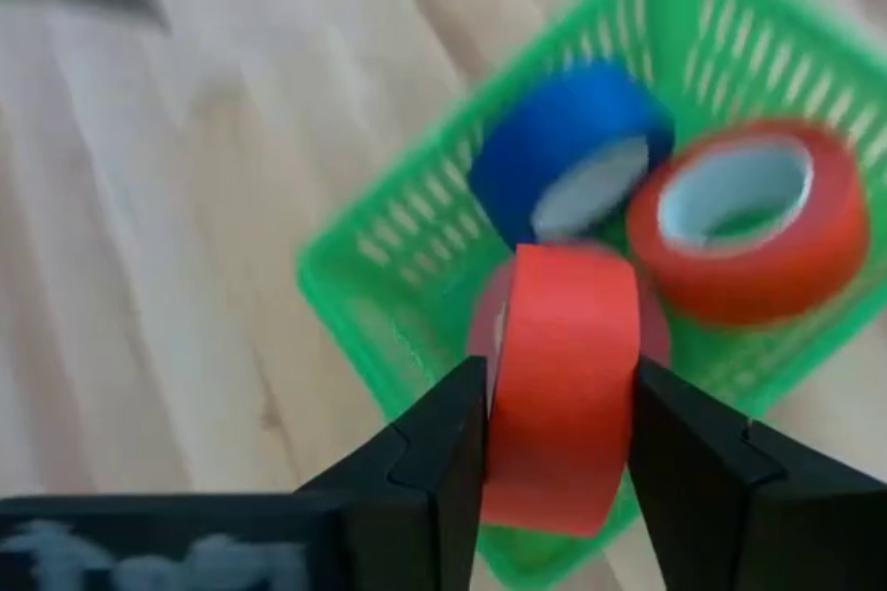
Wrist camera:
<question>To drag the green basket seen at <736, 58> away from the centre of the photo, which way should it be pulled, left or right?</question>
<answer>Right.</answer>
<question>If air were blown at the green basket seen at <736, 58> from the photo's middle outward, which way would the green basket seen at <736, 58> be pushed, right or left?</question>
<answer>Right.</answer>
